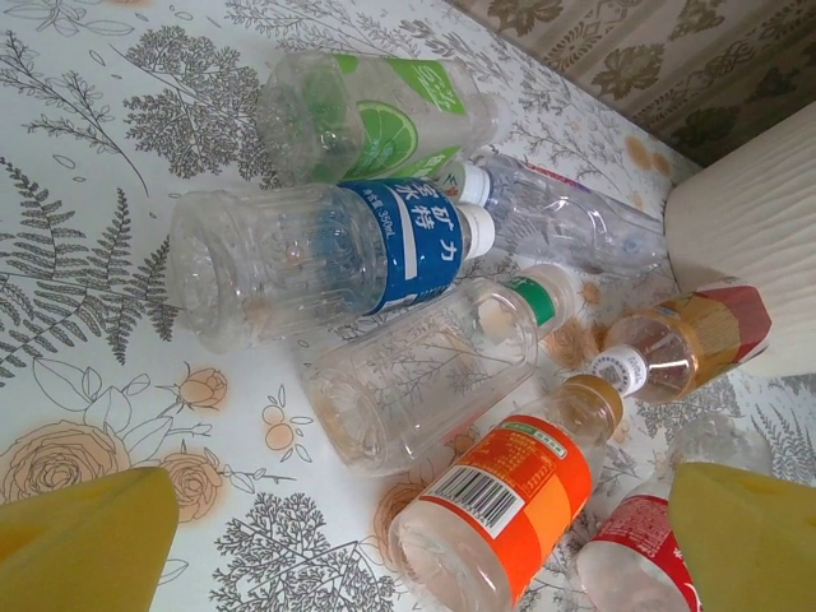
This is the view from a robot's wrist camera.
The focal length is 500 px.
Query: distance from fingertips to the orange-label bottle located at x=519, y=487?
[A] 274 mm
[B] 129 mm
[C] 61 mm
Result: B
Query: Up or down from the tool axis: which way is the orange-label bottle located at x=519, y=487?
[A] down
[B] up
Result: A
